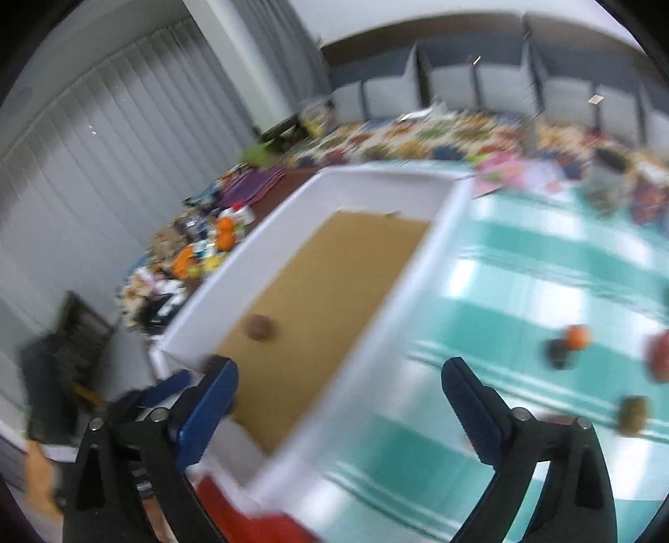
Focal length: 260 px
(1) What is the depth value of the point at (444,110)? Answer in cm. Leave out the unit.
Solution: 93.1
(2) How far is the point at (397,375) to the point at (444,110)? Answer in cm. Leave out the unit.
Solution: 121.8
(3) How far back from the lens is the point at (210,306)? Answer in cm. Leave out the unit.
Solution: 38.8
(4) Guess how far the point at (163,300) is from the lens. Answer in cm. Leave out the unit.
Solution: 68.2
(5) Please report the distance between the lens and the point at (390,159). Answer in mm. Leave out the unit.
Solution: 914
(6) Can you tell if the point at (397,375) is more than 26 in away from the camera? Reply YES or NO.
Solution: NO
